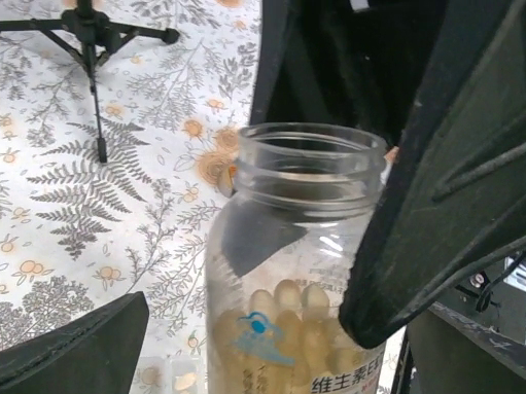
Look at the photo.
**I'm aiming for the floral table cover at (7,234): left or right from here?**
Left.

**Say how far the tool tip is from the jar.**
About 52 mm.

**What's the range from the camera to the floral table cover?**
About 360 mm.

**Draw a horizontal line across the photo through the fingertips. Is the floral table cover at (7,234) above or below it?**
Above.

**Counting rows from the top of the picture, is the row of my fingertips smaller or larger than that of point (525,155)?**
Larger.

